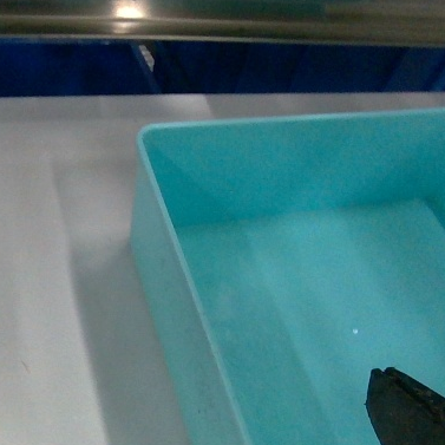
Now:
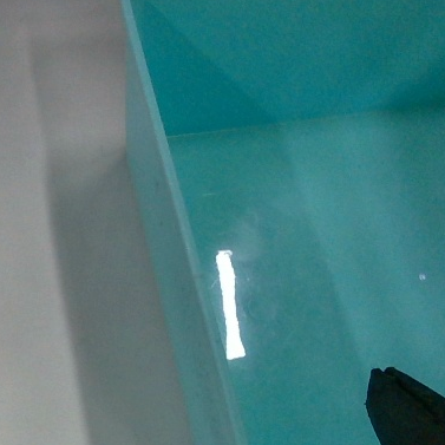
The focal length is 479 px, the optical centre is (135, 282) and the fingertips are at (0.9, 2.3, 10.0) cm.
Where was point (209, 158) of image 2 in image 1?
[192, 245]
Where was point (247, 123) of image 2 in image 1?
[217, 220]
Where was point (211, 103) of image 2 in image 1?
[193, 205]
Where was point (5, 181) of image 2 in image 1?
[37, 263]
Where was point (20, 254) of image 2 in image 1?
[51, 319]
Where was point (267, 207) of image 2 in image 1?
[235, 280]
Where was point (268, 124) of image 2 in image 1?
[231, 221]
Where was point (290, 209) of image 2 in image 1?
[254, 282]
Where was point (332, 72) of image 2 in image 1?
[274, 185]
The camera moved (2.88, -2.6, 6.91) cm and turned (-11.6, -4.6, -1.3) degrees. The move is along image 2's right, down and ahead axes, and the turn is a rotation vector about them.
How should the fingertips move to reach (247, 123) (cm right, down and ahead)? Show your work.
Match in image 1: (217, 220)
Lens distortion: small
With the camera's turn undone = (217, 220) rotated by (11.6, 4.6, 1.3) degrees = (265, 118)
Shift in x = 265 - 247 = 18 px
Pixels from centre = 265 - 135 = 130 px
Depth = (focal length * move right - pixels from centre * move ahead) / shift = (479 * 2.88 - 130 * 6.91) / 18 = (1379.52 - 898.3) / 18 = 481.22 / 18 = 26.7 cm
Right of the camera = (x - centre x) * depth / focal length = (247 - 135) * 26.7 / 479 = 6.2 cm
Down from the camera = (y - centre y) * depth / focal length = (123 - 282) * 26.7 / 479 = -8.9 cm
From the fingertips = (right, down, depth) - fingertips = (6.2, -8.9, 26.7) - (0.9, 2.3, 10.0) = (5.3, -11.2, 16.7) cm
Between the fingers? no
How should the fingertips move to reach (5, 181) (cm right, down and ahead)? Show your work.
Match in image 1: (37, 263)
Lens distortion: small
With the camera's turn undone = (37, 263) rotated by (11.6, 4.6, 1.3) degrees = (76, 163)
Shift in x = 76 - 5 = 71 px
Pixels from centre = 76 - 135 = -59 px
Depth = (focal length * move right - pixels from centre * move ahead) / shift = (479 * 2.88 - (-59) * 6.91) / 71 = (1379.52 - (-407.69)) / 71 = 1787.21 / 71 = 25.2 cm
Right of the camera = (x - centre x) * depth / focal length = (5 - 135) * 25.2 / 479 = -6.8 cm
Down from the camera = (y - centre y) * depth / focal length = (181 - 282) * 25.2 / 479 = -5.3 cm
From the fingertips = (right, down, depth) - fingertips = (-6.8, -5.3, 25.2) - (0.9, 2.3, 10.0) = (-7.7, -7.6, 15.2) cm
Between the fingers? no
